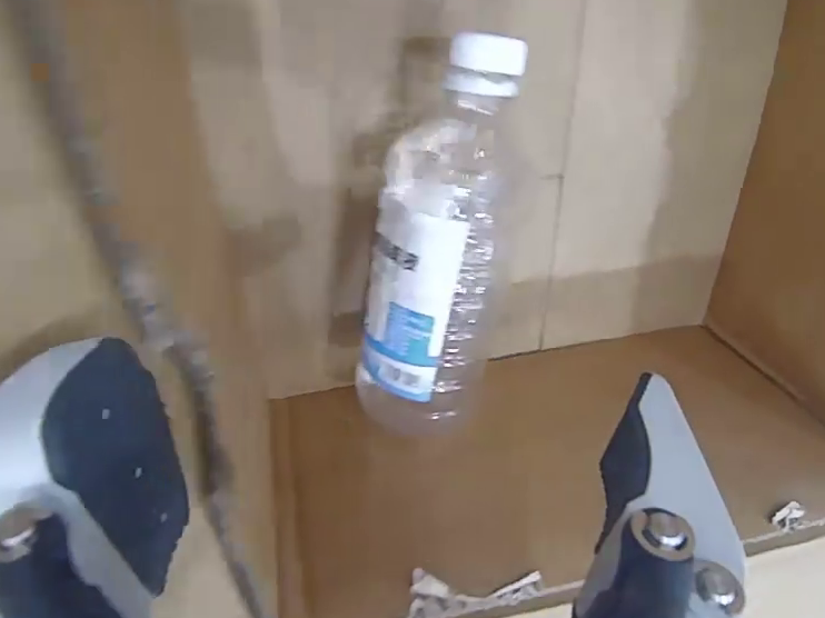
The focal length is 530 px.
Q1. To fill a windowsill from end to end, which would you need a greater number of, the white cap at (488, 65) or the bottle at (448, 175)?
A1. the white cap

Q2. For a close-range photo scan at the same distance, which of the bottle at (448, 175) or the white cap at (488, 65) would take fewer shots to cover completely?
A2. the white cap

